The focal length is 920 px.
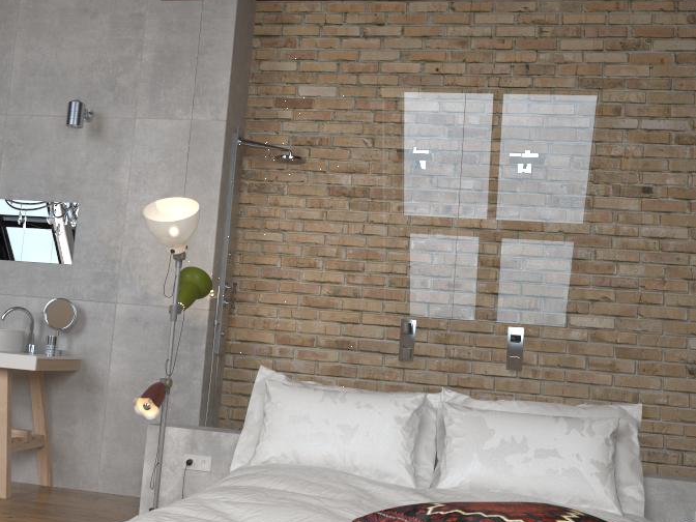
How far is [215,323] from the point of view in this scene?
463cm

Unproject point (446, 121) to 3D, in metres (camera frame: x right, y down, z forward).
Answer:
(0.49, -0.69, 4.58)

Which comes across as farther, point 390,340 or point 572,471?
point 390,340

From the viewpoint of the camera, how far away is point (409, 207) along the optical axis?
456cm

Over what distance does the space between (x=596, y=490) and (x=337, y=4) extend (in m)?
2.66

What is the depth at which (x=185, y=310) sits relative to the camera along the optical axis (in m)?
4.67

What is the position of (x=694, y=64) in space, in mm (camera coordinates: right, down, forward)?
(1625, -925, 4438)

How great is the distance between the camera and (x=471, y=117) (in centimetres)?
456

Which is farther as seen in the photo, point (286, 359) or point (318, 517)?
point (286, 359)

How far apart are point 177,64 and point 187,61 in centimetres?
7

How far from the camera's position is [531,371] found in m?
4.39

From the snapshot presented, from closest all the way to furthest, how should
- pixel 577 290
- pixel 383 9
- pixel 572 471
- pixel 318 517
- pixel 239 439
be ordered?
1. pixel 318 517
2. pixel 572 471
3. pixel 239 439
4. pixel 577 290
5. pixel 383 9

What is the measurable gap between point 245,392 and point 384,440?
99cm

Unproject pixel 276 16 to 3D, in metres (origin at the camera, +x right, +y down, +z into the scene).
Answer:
(-0.38, -1.28, 4.77)

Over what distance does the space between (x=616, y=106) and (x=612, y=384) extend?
132 cm

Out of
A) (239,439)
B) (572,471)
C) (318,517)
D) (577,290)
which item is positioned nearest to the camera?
(318,517)

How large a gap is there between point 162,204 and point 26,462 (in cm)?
209

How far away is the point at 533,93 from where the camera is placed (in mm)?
4531

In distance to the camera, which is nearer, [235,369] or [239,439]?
[239,439]

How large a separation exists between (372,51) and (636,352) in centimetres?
194

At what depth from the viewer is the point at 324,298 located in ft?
15.0

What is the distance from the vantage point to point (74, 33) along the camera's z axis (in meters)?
5.63

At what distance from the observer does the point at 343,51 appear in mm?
4695
